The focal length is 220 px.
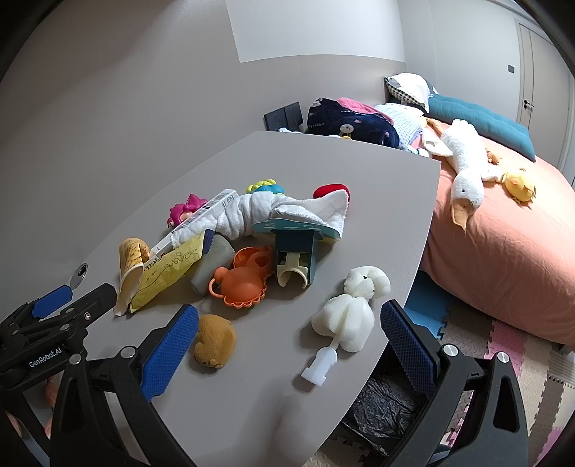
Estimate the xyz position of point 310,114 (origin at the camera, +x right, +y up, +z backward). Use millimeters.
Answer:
(72, 431, -647)

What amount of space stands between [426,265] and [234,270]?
88.5cm

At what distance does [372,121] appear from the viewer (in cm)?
55.6

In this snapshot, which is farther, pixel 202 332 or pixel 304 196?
pixel 304 196

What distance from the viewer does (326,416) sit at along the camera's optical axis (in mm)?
126

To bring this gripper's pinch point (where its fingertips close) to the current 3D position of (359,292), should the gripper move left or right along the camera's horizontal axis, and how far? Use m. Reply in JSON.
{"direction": "right", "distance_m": 0.056}

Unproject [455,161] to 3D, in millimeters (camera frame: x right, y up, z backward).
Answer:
(738, 363, -724)

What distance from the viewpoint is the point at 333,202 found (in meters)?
0.238

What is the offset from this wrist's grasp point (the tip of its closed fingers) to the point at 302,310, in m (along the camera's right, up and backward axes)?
(0.011, -0.025, -0.065)

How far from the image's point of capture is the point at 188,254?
0.620ft

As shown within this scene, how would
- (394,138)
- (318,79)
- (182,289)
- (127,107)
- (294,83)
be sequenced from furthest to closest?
(318,79) → (294,83) → (394,138) → (127,107) → (182,289)

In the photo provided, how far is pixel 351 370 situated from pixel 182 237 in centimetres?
20.7

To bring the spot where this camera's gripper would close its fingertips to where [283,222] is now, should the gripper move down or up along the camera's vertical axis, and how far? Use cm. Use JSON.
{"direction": "up", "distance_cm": 5.4}

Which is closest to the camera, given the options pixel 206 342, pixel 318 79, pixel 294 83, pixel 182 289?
pixel 206 342

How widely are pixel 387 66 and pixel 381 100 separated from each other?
1.268ft

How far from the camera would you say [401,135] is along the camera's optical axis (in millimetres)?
740

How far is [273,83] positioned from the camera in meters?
0.547

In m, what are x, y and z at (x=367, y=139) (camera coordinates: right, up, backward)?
(0.221, 0.293, -0.551)

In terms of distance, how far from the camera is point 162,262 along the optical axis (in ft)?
0.647

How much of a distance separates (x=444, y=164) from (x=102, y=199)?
48.96 inches

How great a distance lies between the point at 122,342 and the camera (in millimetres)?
185

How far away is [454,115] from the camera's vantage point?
1.148 meters

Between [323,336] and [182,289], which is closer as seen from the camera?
[323,336]

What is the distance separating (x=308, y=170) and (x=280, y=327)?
0.269m

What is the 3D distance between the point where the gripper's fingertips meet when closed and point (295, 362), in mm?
69

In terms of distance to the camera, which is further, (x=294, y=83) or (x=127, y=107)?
(x=294, y=83)

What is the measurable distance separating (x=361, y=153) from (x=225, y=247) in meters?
0.315
